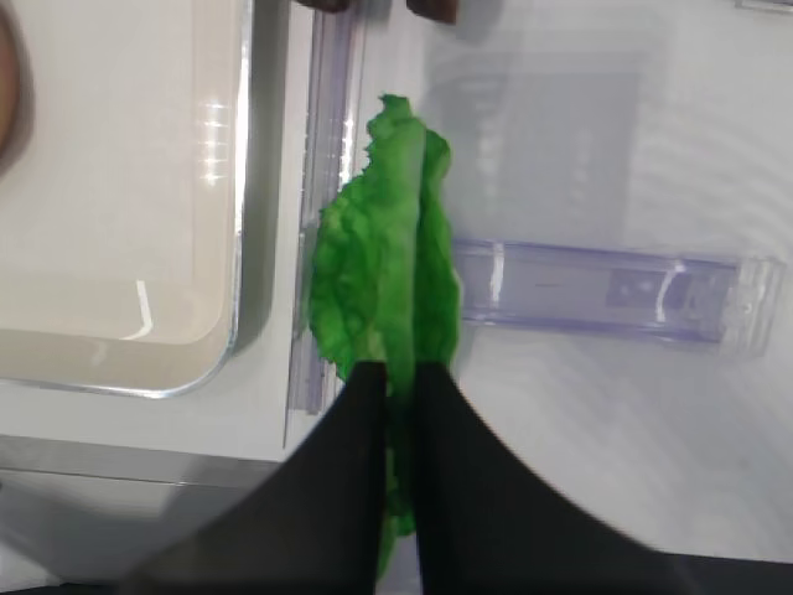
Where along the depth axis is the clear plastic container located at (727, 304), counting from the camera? Roughly 23.9 centimeters
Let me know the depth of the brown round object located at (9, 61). Roughly 20.3 centimeters
